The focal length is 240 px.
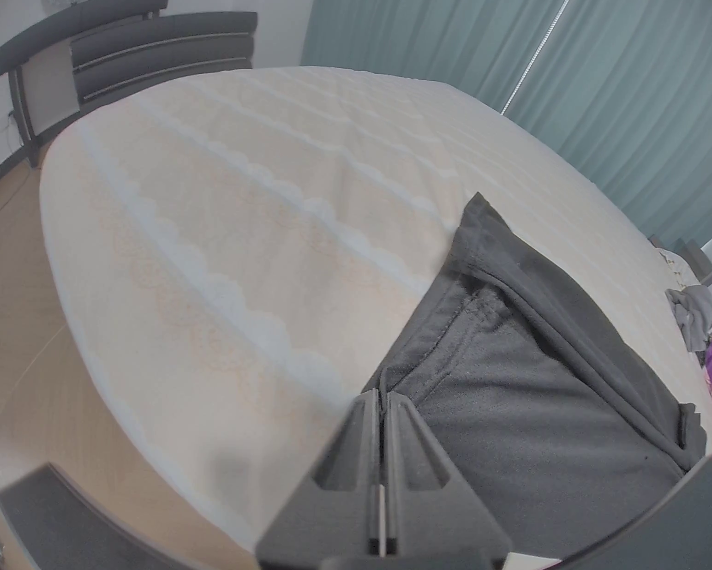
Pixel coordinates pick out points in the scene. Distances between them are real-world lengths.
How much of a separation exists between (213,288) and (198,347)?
0.029 metres

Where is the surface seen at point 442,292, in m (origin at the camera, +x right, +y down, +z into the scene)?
(0.049, 0.004, 0.130)

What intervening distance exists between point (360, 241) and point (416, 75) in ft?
5.735

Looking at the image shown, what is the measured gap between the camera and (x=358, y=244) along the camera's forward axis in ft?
0.475

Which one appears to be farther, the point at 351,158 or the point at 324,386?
the point at 351,158

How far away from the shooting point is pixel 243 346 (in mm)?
97

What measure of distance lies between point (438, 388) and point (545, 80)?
1.686 m

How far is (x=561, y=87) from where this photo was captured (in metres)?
0.761

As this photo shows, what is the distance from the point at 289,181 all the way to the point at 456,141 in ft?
0.963

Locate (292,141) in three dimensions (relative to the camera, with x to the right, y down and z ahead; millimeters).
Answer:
(-60, -129, 196)

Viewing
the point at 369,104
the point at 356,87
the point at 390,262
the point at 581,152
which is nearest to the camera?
the point at 390,262

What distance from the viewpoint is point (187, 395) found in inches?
3.20

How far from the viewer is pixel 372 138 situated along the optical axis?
237mm

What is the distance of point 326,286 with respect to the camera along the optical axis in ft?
0.403

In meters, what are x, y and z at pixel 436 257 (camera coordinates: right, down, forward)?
(0.055, -0.019, 0.157)

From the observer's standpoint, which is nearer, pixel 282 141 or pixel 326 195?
pixel 326 195

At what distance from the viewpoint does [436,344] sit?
112 millimetres

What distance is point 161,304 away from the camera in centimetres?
9.6

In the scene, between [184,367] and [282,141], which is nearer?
[184,367]

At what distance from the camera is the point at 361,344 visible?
0.110 m

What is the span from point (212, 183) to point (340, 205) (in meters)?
0.090

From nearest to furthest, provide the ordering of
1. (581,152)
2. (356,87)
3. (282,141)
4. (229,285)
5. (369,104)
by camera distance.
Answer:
(229,285) → (282,141) → (369,104) → (356,87) → (581,152)

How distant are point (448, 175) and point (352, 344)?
214mm
